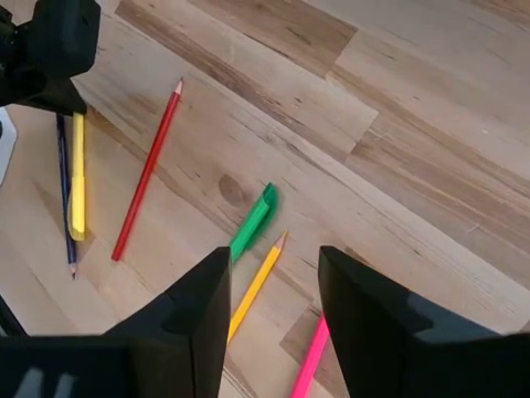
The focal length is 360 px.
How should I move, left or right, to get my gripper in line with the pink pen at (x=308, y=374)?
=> Right
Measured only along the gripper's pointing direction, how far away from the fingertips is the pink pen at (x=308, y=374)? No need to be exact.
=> 9 cm
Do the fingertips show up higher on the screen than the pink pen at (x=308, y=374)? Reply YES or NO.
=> YES
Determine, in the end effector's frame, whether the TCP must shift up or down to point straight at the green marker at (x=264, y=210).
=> Down
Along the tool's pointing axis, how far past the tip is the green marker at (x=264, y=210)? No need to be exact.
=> 15 cm
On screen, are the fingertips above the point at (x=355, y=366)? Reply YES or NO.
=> YES
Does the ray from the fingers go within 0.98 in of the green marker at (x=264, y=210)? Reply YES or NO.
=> NO
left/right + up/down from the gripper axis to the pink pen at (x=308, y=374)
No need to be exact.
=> Right 3 cm; down 14 cm
